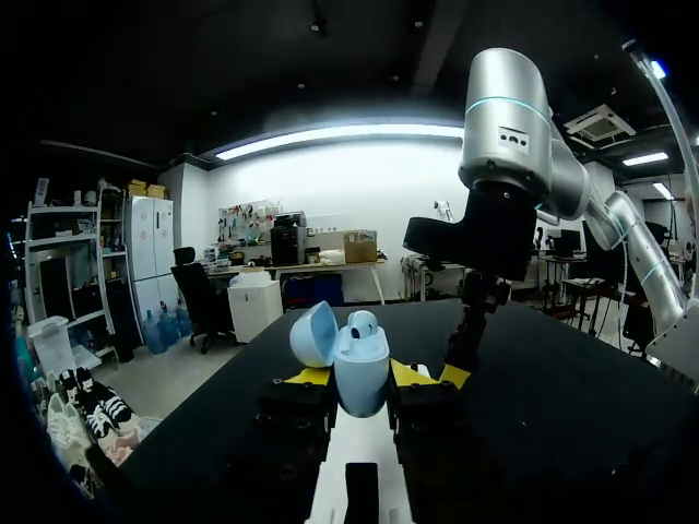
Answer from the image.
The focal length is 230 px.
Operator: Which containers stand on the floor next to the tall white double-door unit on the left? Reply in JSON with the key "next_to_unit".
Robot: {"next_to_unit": "blue water bottles"}
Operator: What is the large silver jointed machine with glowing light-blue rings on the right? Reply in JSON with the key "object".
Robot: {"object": "robot arm"}
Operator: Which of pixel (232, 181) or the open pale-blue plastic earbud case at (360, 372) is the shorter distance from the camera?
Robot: the open pale-blue plastic earbud case at (360, 372)
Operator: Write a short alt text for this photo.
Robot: A gripper holds an open pale blue case over a black table in a workshop, with a silver robot arm nearby.
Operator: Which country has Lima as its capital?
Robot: Lima is the capital of Peru.
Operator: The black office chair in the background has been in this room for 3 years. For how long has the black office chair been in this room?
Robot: 3 years
